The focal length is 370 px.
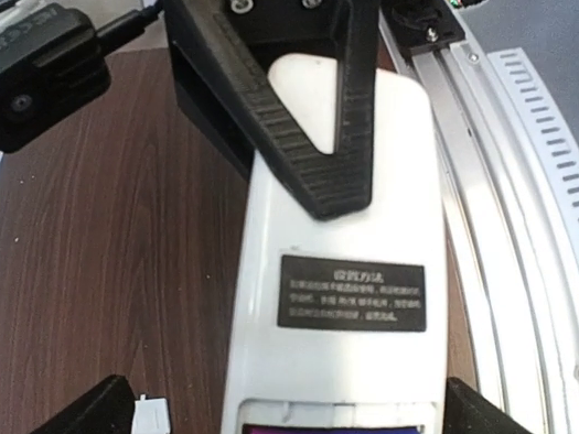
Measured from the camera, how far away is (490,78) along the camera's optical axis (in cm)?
28.3

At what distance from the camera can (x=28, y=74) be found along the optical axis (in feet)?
0.286

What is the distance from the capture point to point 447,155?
0.904ft

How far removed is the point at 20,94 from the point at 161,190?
279mm

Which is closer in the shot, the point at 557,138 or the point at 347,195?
the point at 347,195

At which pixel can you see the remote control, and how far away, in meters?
(358, 232), 0.087 meters

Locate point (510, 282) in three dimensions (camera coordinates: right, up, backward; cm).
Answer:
(15.2, -4.6, -22.4)

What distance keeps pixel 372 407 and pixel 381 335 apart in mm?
17

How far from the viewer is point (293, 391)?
7.4 cm

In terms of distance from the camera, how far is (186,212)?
342 mm

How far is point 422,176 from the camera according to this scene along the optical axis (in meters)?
0.095

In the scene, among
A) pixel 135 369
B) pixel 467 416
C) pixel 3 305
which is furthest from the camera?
pixel 3 305

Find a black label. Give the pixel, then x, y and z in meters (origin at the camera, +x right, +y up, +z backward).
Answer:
(352, 292), at (0.014, -0.017, -0.083)

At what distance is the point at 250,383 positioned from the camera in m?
0.074

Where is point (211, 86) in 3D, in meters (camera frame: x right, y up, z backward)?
(-0.021, 0.035, -0.093)

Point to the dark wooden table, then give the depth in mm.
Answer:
(105,266), 355 mm

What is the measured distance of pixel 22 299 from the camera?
391 mm

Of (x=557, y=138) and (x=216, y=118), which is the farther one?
(x=557, y=138)

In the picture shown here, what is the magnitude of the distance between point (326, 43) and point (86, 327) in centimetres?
35.9
